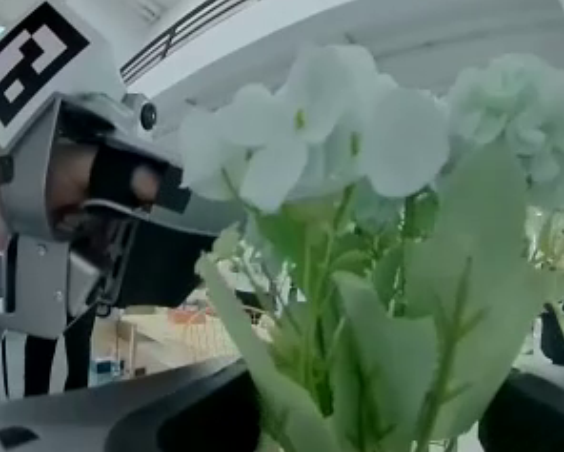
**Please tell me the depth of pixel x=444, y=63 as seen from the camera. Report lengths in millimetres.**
1856 mm

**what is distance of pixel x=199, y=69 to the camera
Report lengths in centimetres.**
219.9 cm

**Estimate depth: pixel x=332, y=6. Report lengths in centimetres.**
138.9 cm

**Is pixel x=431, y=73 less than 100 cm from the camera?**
No

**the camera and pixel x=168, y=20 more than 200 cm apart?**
Yes

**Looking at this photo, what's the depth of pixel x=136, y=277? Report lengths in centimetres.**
16.5 cm

